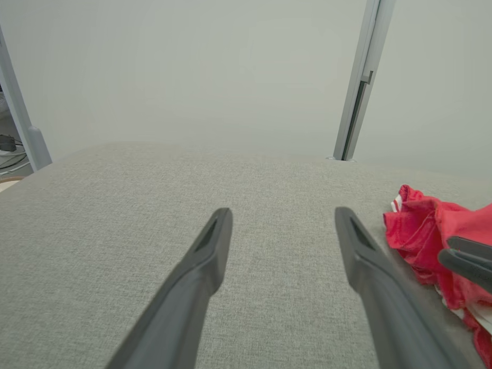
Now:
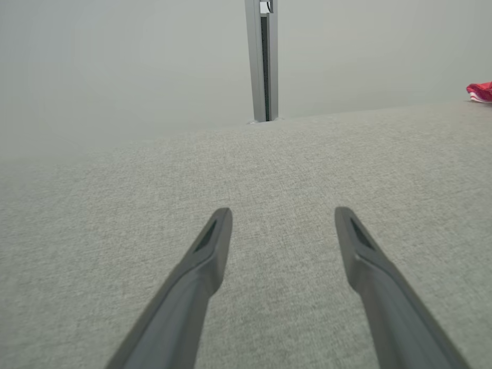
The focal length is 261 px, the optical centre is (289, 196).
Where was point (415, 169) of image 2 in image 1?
hidden
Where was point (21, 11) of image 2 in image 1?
[207, 53]
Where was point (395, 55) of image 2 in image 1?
[462, 133]
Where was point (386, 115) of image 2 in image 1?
[433, 177]
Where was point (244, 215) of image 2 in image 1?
[334, 206]
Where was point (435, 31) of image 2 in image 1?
out of view
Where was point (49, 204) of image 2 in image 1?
[234, 175]
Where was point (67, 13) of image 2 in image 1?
[234, 60]
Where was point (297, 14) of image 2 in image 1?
[387, 88]
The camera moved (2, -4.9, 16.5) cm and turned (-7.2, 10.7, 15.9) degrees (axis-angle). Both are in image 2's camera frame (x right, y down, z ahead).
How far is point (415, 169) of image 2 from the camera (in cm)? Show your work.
Match in image 1: hidden, so can't triangulate
Depth by eye ≈ 21.6 cm
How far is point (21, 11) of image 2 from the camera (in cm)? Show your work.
Match in image 1: (207, 53)
Lens distortion: too large to triangulate
Depth by eye ≈ 42.3 cm
